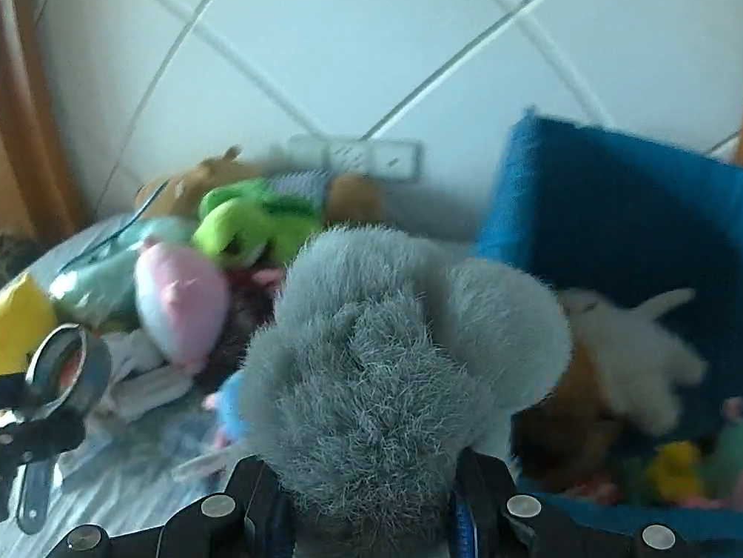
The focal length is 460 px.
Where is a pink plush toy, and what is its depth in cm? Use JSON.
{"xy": [180, 290], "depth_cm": 51.8}
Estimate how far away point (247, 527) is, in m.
0.07
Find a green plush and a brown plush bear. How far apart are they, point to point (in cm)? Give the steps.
Green plush: pixel (246, 223), depth ≈ 62.7 cm
Brown plush bear: pixel (353, 199), depth ≈ 77.2 cm
Difference across the image ≈ 15.9 cm
Depth difference = 77.2 − 62.7 = 14.5 cm
Distance = √(difference across the image² + depth difference²) = √(15.9² + 14.5²) = 21.5 cm
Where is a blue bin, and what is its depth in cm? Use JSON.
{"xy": [629, 219], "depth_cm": 60.5}
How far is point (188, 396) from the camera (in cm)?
58.7
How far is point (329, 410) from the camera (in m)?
0.09
